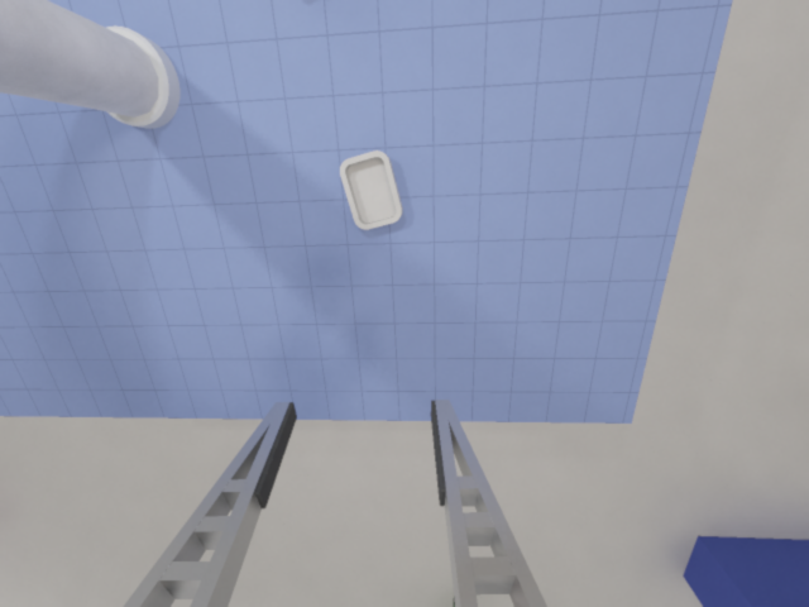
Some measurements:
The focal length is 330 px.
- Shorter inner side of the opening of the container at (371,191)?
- approx. 4.5 cm
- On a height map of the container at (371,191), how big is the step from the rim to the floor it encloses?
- approx. 1.5 cm
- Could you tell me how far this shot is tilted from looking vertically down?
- approx. 20°
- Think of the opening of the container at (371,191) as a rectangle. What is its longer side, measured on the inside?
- approx. 6.6 cm
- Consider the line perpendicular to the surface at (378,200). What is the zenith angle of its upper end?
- approx. 0°
